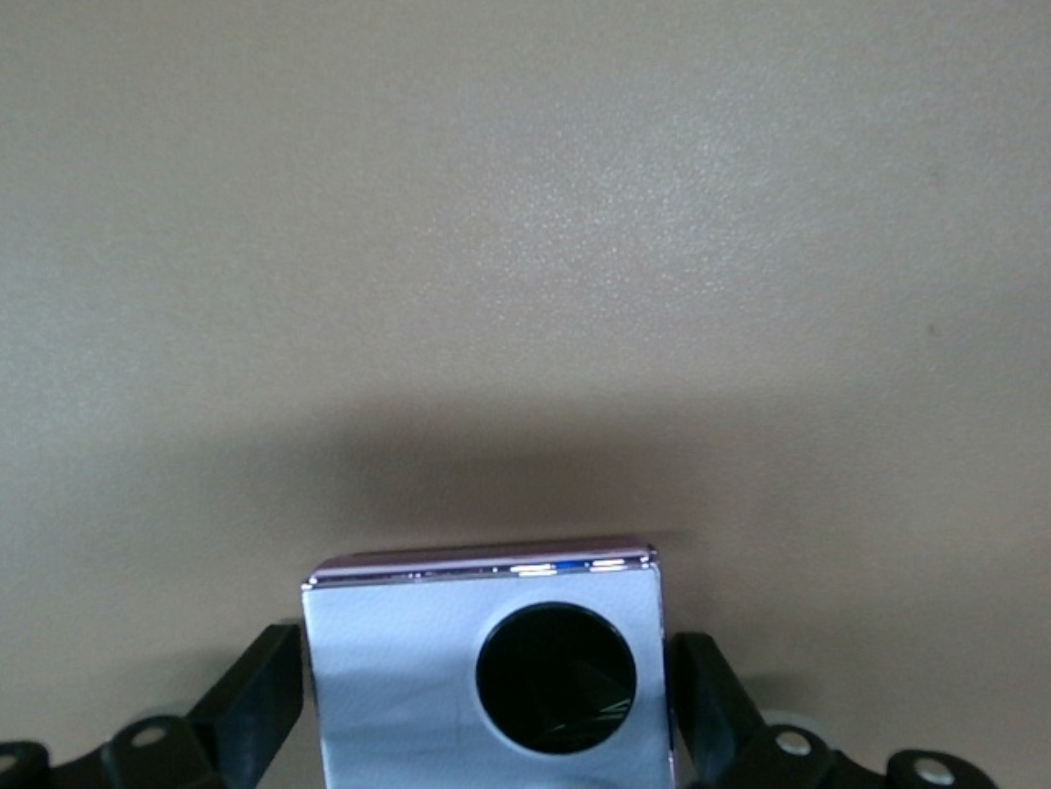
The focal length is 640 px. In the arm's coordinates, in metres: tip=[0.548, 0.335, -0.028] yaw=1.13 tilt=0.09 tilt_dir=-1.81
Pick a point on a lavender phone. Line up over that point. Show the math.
Lavender phone: at (396, 676)
Spot straight below the gripper: (490, 642)
Gap right in the image ≈ -0.014 m
Gap up in the image ≈ 0.010 m (measured in the arm's xy plane; from this camera angle, the point appears below the landing spot)
Image right, in the arm's axes = (cos(yaw), sin(yaw)) = (cos(1.13), sin(1.13)) = (0.427, 0.904)
Image up, in the arm's axes = (-sin(yaw), cos(yaw)) = (-0.904, 0.427)
Move = gap right · image right + gap up · image up = -0.014 · (0.427, 0.904) + 0.010 · (-0.904, 0.427) = (-0.015, -0.008) m
Goal = tip + move = (0.548, 0.335) + (-0.015, -0.008) = (0.533, 0.327) m
Distance to move = √((-0.015)² + (-0.008)²) = 0.017 m
Already lined up (within 0.02 m)? 0.017 < 0.02, so yes
